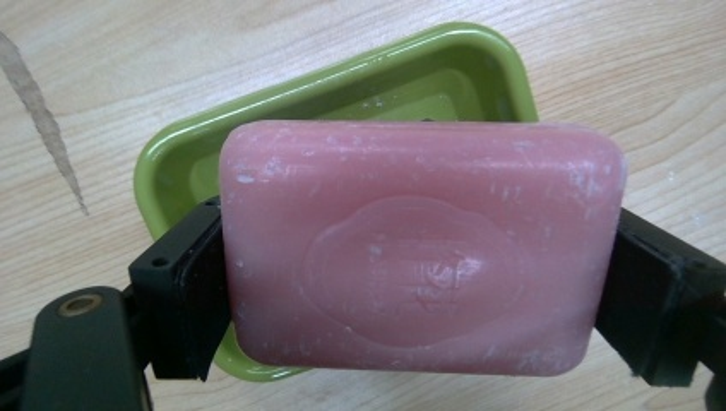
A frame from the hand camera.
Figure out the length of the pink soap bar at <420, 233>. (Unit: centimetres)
Around 7.0 centimetres.
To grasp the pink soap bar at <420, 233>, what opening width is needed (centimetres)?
Around 4.8 centimetres.
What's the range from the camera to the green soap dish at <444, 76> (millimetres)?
Around 131 millimetres.
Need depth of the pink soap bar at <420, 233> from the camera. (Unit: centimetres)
Around 6.3 centimetres.
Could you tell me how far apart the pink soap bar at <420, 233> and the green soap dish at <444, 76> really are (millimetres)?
Around 87 millimetres.
